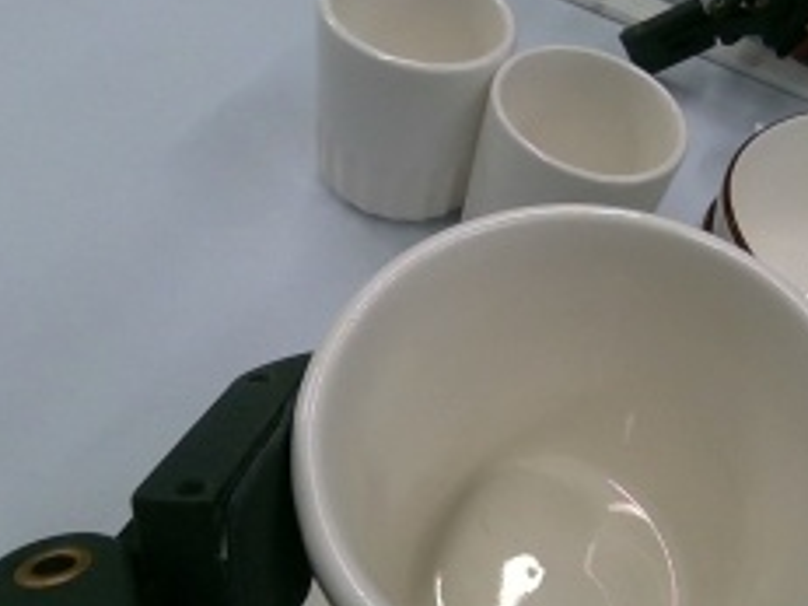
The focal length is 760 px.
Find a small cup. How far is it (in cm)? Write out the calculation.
Pixel: (414, 22)
Endpoints: (320, 87), (487, 87)
Span in the image = 487 - 320 = 167 px
True span: about 5.4 cm
Distance = focal length * true span / span in the image = 760 * 5.4 / 167 = 24.6 cm
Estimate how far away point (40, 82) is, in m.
0.282
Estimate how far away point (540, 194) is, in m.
0.222
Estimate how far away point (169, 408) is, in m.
0.220
